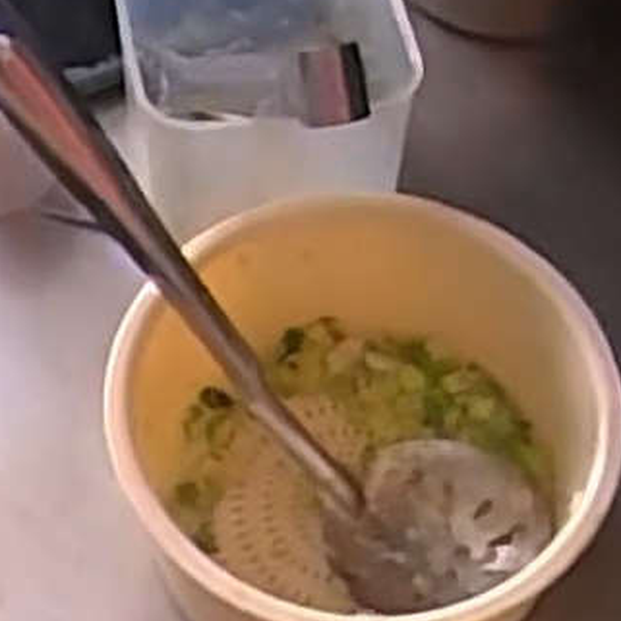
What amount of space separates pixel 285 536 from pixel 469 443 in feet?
0.223

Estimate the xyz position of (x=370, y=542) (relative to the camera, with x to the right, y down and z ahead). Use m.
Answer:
(0.019, 0.073, 0.450)

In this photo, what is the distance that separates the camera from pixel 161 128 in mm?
439

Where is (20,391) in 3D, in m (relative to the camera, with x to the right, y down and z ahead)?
(-0.099, 0.028, 0.484)

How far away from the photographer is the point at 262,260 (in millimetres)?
449

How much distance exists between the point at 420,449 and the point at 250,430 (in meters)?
0.056

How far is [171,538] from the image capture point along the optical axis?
1.224 feet

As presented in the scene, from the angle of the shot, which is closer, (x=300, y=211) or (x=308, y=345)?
(x=300, y=211)

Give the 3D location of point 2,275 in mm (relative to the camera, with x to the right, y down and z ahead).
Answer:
(-113, -13, 519)

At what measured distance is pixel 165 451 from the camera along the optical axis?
45.0 cm

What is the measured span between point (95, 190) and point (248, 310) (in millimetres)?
78

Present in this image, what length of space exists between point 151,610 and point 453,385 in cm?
12.3

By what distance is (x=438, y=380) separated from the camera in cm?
47.4

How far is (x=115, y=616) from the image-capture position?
434 mm

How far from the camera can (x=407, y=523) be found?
1.492 feet

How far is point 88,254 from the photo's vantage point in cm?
52.3

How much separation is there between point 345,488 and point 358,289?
0.067 metres

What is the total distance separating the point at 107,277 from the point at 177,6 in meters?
0.110

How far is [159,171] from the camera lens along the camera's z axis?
458 millimetres

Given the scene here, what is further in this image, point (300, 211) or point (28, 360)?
point (28, 360)
